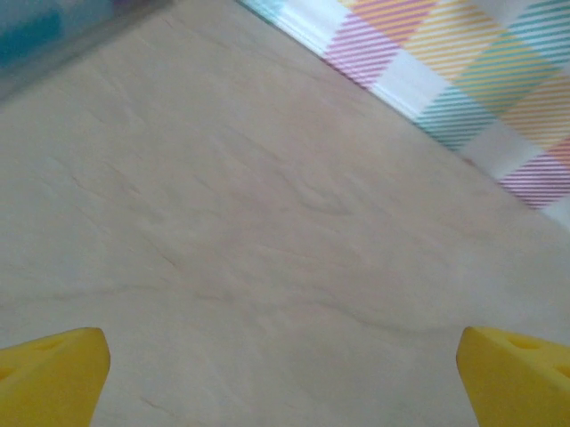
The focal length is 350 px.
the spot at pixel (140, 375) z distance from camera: 9.5 inches.
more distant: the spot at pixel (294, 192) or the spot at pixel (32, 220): The spot at pixel (294, 192).
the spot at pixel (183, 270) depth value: 11.4 inches.
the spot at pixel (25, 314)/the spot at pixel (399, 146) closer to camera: The spot at pixel (25, 314).
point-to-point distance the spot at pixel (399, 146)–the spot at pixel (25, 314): 18.4 inches.
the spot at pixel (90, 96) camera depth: 13.1 inches.
